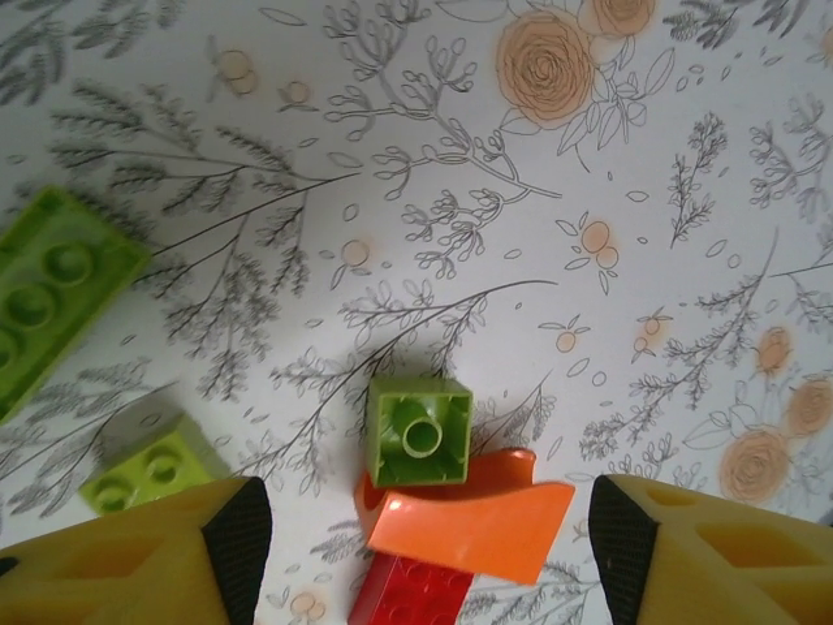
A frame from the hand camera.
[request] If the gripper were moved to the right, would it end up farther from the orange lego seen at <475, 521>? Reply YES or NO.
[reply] NO.
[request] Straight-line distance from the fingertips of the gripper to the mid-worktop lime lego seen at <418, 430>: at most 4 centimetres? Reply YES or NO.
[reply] NO.
